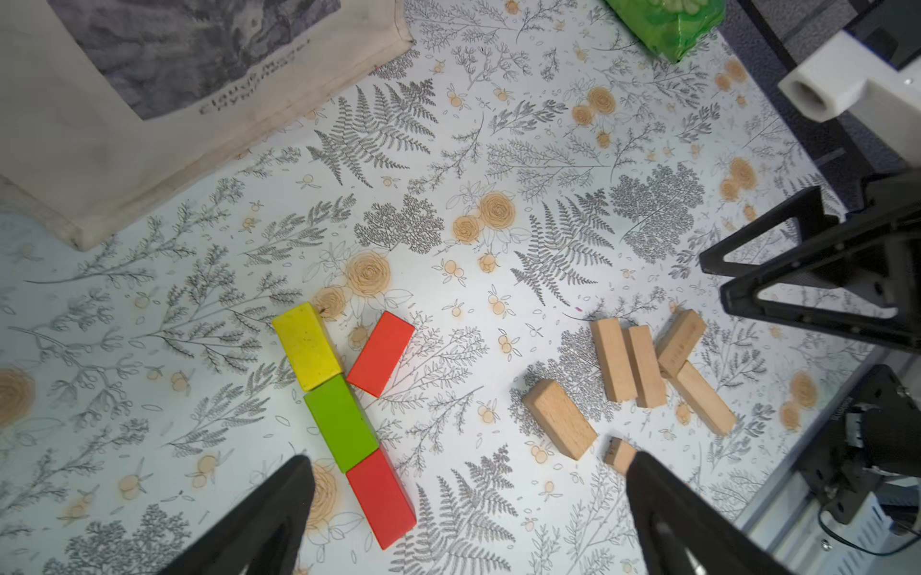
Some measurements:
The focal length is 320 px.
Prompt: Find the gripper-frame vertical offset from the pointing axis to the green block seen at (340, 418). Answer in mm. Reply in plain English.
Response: The gripper should go 104 mm down.

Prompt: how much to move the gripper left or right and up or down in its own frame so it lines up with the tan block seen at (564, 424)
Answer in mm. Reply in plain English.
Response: The alignment correction needed for the tan block seen at (564, 424) in the gripper frame is 85 mm right and 136 mm down.

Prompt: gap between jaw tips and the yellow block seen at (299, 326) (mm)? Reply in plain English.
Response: 202 mm away.

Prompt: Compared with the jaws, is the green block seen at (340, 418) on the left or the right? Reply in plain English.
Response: It's left for the green block seen at (340, 418).

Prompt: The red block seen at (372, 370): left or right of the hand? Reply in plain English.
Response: Looks like left.

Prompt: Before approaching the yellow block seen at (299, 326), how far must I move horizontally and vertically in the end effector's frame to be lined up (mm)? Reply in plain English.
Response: Move 129 mm left and 52 mm down.

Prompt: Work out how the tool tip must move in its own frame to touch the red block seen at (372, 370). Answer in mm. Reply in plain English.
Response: Move the gripper 73 mm left, 83 mm down and 137 mm forward.

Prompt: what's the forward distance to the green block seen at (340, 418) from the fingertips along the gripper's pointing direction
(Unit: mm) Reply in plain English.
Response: About 112 mm along the axis.

